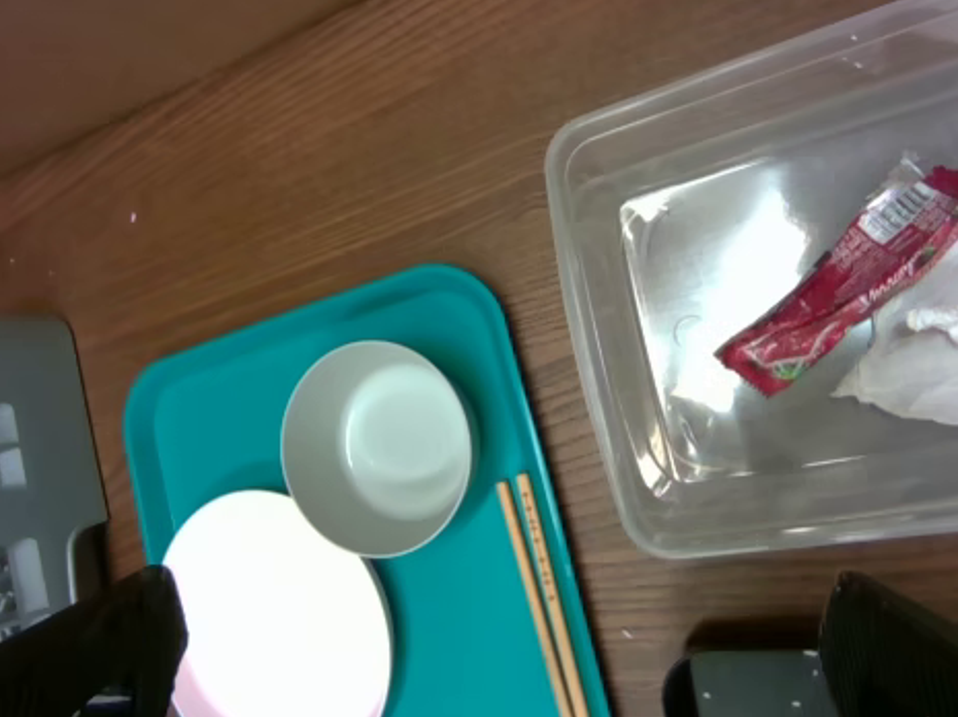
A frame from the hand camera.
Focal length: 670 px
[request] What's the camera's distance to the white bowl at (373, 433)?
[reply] approximately 0.419 m
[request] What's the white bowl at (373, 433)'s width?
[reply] approximately 0.113 m
